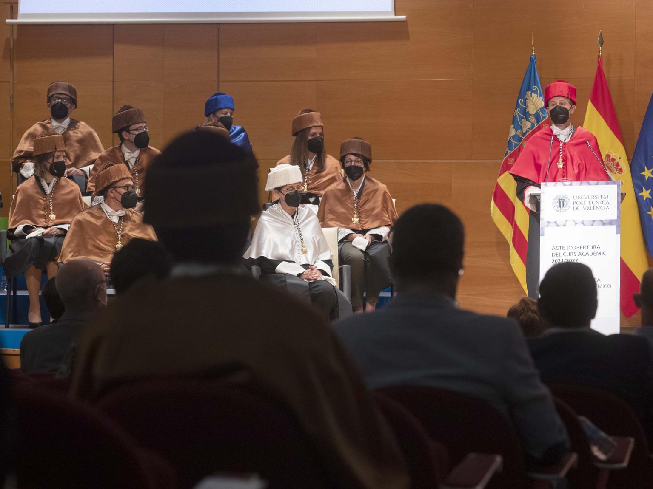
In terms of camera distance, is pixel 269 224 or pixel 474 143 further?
pixel 474 143

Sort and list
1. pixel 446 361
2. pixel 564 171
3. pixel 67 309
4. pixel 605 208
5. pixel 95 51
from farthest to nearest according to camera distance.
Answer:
pixel 95 51 > pixel 564 171 > pixel 605 208 > pixel 67 309 > pixel 446 361

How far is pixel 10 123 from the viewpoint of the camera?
1738 cm

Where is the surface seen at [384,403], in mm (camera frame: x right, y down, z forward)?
(97, 268, 3068)

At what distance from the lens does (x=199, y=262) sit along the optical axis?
3.01 meters

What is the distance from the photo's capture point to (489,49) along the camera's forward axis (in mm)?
16894

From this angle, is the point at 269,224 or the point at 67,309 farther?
the point at 269,224

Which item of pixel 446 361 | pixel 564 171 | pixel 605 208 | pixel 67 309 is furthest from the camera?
pixel 564 171

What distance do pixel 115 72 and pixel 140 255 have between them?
11.5 m

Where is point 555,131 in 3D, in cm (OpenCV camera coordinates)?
(187, -92, 1491)

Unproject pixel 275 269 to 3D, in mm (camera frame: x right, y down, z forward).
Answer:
(-362, 181, 12934)

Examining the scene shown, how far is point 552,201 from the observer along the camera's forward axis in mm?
12475

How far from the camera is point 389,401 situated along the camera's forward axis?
3072 mm

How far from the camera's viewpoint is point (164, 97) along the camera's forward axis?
1721 cm

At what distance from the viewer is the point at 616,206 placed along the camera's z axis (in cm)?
1233

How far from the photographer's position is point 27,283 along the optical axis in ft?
40.9

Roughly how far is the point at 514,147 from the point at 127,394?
13.5 meters

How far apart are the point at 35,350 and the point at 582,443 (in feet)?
9.54

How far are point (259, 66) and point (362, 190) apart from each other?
9.78ft

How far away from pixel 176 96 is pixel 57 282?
1064cm

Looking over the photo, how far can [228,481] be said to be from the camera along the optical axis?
7.70 feet

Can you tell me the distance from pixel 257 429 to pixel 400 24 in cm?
1472
